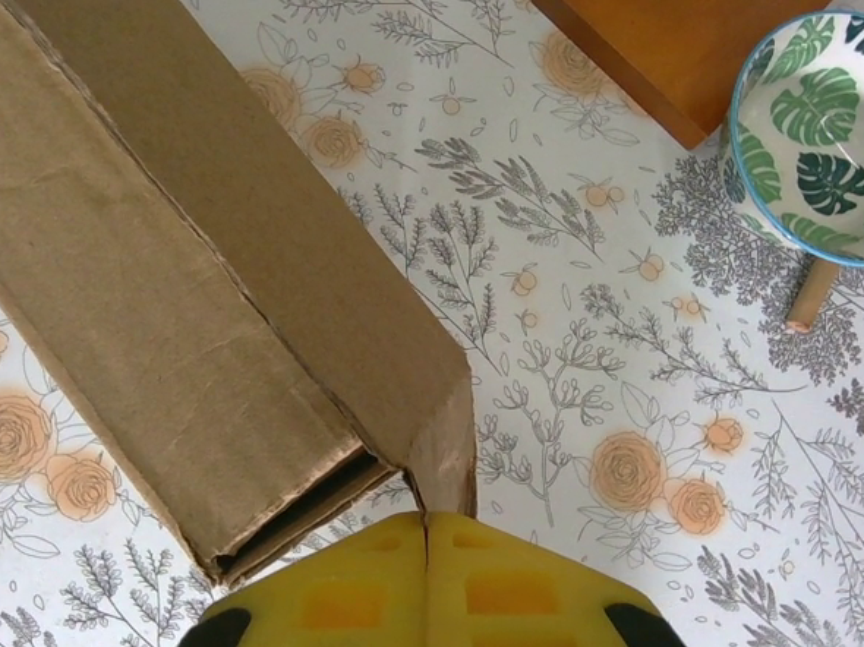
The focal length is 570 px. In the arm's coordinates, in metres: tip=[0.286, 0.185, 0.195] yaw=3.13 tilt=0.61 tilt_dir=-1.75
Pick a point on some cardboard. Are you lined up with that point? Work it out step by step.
Cardboard: at (224, 324)
Spot straight below the gripper: (377, 460)
Error right in the image: about -0.035 m
Error up in the image: about 0.038 m
Image right, in the arm's axes = (cos(yaw), sin(yaw)) = (cos(3.13), sin(3.13)) = (-1.000, 0.012)
Image up, in the arm's axes = (-sin(yaw), cos(yaw)) = (-0.012, -1.000)
Move = error right * image right + error up * image up = -0.035 * (-1.000, 0.012) + 0.038 * (-0.012, -1.000) = (0.035, -0.038) m
Target = tip + move = (0.286, 0.185) + (0.035, -0.038) = (0.321, 0.147) m
Distance to move = sqrt(0.035^2 + (-0.038)^2) = 0.052 m
Lined up (within 0.02 m)? 0.052 >= 0.02, so no
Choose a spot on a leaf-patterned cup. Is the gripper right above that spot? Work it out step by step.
Leaf-patterned cup: at (803, 128)
Spot straight below the gripper: (377, 460)
Error right in the image: about 0.229 m
Error up in the image: about 0.169 m
Image right, in the arm's axes = (cos(yaw), sin(yaw)) = (cos(3.13), sin(3.13)) = (-1.000, 0.012)
Image up, in the arm's axes = (-sin(yaw), cos(yaw)) = (-0.012, -1.000)
Move = error right * image right + error up * image up = 0.229 * (-1.000, 0.012) + 0.169 * (-0.012, -1.000) = (-0.231, -0.166) m
Target = tip + move = (0.286, 0.185) + (-0.231, -0.166) = (0.055, 0.019) m
Distance to move = sqrt((-0.231)^2 + (-0.166)^2) = 0.284 m
Lined up (within 0.02 m)? 0.284 >= 0.02, so no
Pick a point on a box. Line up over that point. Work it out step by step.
Box: at (672, 35)
Spot straight below the gripper: (377, 460)
Error right in the image: about 0.156 m
Error up in the image: about 0.215 m
Image right, in the arm's axes = (cos(yaw), sin(yaw)) = (cos(3.13), sin(3.13)) = (-1.000, 0.012)
Image up, in the arm's axes = (-sin(yaw), cos(yaw)) = (-0.012, -1.000)
Move = error right * image right + error up * image up = 0.156 * (-1.000, 0.012) + 0.215 * (-0.012, -1.000) = (-0.159, -0.213) m
Target = tip + move = (0.286, 0.185) + (-0.159, -0.213) = (0.127, -0.028) m
Distance to move = sqrt((-0.159)^2 + (-0.213)^2) = 0.266 m
Lined up already (within 0.02 m)? 0.266 >= 0.02, so no
